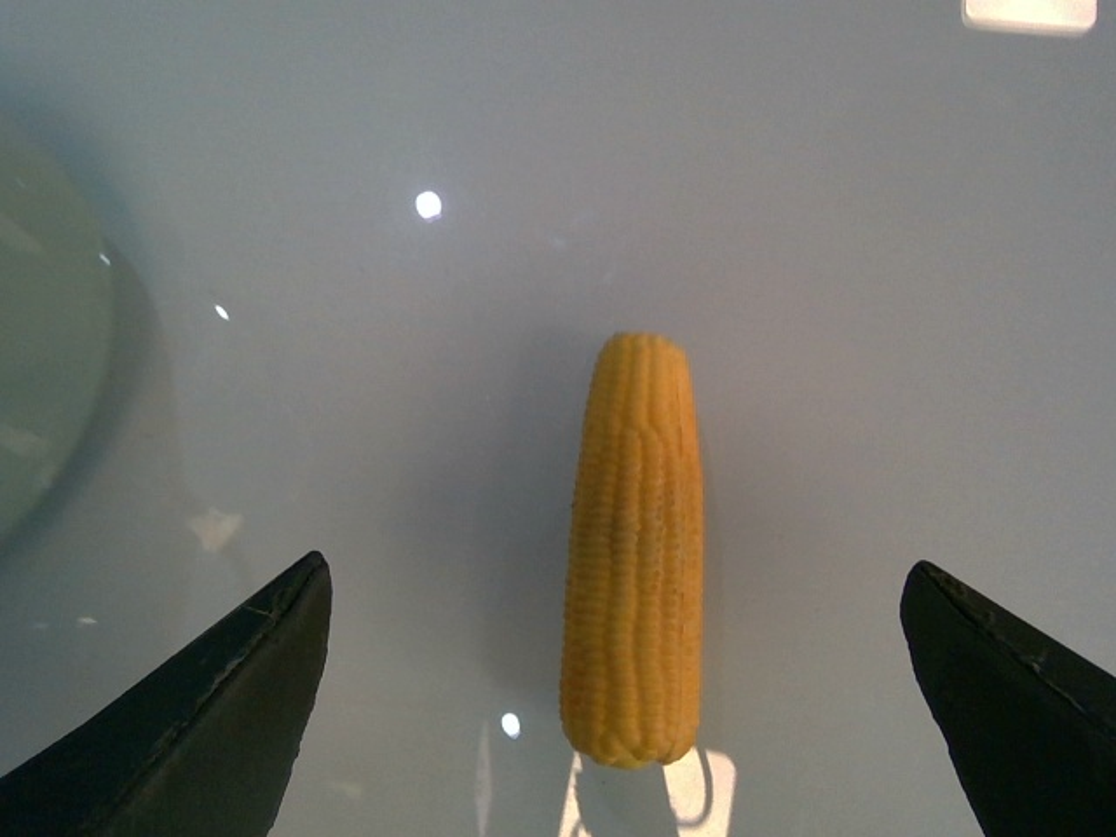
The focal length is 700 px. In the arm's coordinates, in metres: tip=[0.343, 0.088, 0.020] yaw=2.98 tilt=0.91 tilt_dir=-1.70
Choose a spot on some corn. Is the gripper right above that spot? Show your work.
Corn: pixel (637, 550)
Going straight down, the gripper lands at: (596, 653)
Gap right in the picture: about 0.014 m
Gap up in the picture: about 0.033 m
Picture right, in the arm's axes = (cos(yaw), sin(yaw)) = (cos(2.98), sin(2.98)) = (-0.987, 0.161)
Picture up, in the arm's axes = (-sin(yaw), cos(yaw)) = (-0.161, -0.987)
Move = gap right * picture right + gap up * picture up = 0.014 * (-0.987, 0.161) + 0.033 * (-0.161, -0.987) = (-0.019, -0.030) m
New position = tip + move = (0.343, 0.088) + (-0.019, -0.030) = (0.324, 0.058) m
Distance to move = sqrt((-0.019)^2 + (-0.030)^2) = 0.036 m
Lined up (within 0.02 m)? 0.036 >= 0.02, so no
